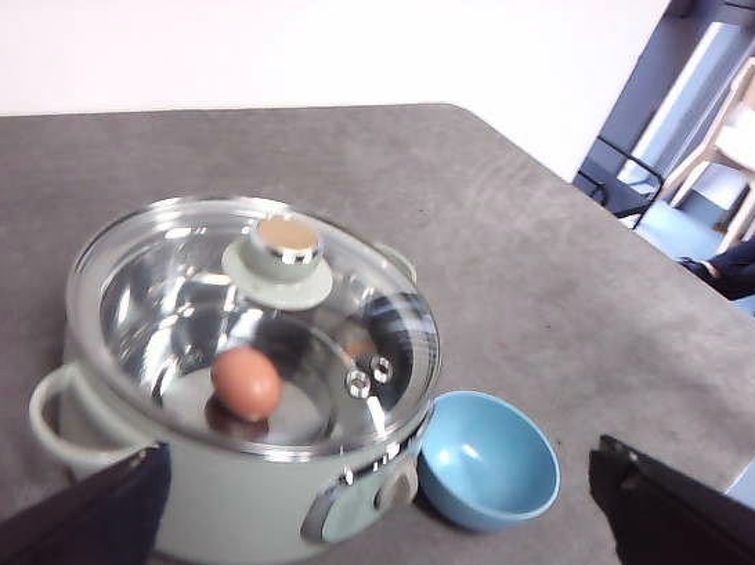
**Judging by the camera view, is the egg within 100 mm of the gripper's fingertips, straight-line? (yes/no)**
no

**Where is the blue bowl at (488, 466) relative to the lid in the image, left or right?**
right

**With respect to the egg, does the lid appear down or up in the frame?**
up

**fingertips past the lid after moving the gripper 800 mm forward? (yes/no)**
yes

